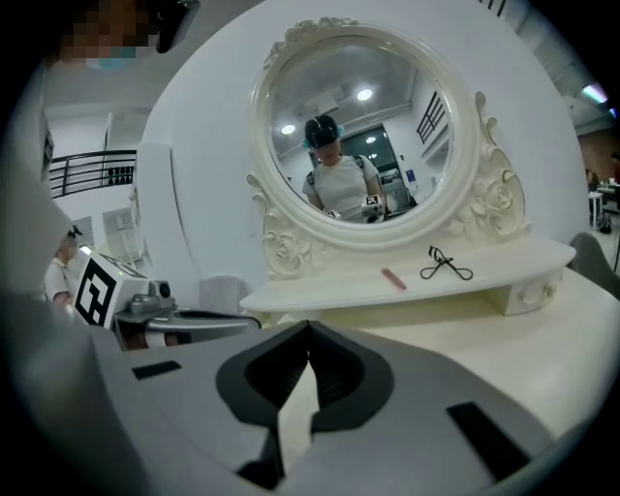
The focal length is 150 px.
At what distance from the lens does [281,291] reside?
1.150ft

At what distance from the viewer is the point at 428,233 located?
0.774 ft

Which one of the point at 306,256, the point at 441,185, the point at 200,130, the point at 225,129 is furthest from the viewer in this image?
the point at 200,130

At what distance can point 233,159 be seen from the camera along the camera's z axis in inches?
17.48

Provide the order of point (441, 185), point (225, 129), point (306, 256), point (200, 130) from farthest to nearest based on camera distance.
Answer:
1. point (200, 130)
2. point (225, 129)
3. point (306, 256)
4. point (441, 185)

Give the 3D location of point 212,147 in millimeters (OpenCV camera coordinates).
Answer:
(-430, -435, 485)

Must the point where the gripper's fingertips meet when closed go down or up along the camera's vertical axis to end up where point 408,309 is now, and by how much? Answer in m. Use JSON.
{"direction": "down", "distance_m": 0.075}

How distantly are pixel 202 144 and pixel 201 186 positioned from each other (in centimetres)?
20.5

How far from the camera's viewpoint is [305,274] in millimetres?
383

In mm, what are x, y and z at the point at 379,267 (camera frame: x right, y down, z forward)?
(144, 42, 295)

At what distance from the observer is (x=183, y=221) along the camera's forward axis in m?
0.74

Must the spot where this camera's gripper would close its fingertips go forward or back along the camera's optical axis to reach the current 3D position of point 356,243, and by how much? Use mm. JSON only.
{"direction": "forward", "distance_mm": 191}

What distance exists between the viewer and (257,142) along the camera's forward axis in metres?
0.34

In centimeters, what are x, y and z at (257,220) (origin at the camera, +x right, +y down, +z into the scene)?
(-18.3, -9.2, 46.4)

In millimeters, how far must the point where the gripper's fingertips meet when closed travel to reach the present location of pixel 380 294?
156

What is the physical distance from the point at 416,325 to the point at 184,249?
1.14m

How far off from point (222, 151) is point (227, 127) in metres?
0.10

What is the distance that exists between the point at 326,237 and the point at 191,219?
82.1 centimetres

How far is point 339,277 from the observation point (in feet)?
1.09

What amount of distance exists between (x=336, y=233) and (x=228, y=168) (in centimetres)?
48.8

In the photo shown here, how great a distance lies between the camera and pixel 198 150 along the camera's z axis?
538 millimetres

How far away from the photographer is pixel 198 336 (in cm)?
9.1

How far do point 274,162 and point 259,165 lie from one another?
4.2 cm

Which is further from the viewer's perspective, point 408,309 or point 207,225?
point 207,225

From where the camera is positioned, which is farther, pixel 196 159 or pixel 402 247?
pixel 196 159

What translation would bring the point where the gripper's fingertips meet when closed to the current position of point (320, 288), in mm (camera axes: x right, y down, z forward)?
(24, 33, 198)
